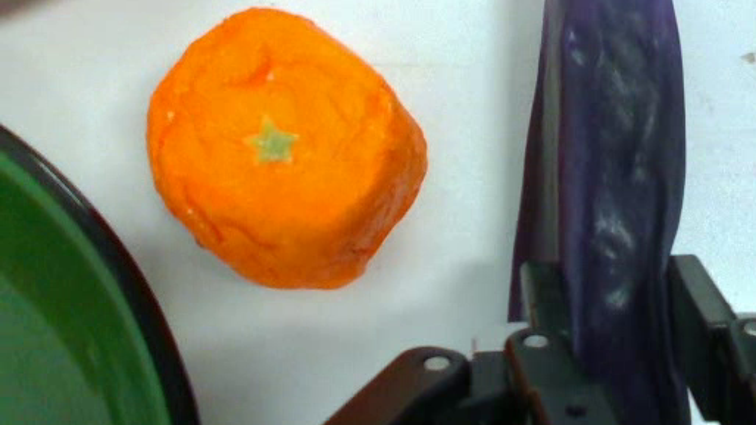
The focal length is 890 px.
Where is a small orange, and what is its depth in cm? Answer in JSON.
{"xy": [286, 150], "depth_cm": 18.3}
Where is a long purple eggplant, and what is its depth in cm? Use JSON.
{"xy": [606, 149], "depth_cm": 18.4}
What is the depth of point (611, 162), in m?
0.183
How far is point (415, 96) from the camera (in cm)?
23.3
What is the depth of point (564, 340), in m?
0.148
